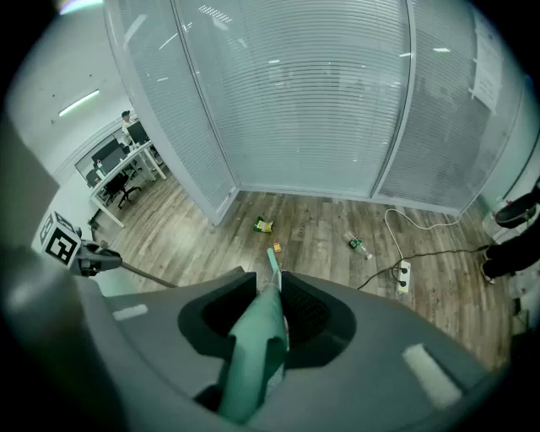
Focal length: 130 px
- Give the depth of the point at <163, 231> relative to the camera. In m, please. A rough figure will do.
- Depth: 1.12 m.
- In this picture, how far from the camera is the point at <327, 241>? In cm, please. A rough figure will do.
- The point at <327, 241> sits about 80 cm away.
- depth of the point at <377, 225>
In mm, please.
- Roughly 787 mm.
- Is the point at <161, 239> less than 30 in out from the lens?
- No.
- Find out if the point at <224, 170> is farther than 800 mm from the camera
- Yes.
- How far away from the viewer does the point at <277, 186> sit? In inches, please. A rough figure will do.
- The camera is 46 in from the point at <277, 186>.
